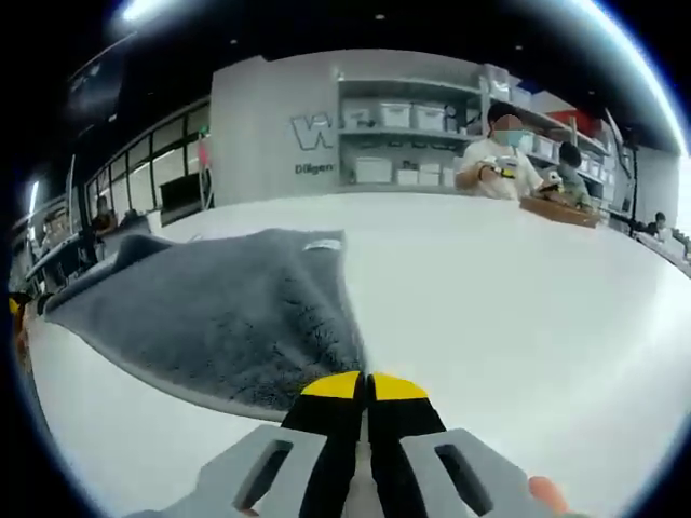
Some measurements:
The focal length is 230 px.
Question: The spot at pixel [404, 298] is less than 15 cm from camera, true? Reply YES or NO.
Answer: NO

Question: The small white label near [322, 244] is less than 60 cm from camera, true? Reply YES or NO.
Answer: YES

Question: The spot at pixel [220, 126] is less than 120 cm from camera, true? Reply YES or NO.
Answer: NO

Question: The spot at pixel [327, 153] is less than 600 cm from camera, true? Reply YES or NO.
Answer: YES

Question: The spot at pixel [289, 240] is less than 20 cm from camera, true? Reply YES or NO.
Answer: NO

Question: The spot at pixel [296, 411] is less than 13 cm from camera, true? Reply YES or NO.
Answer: YES

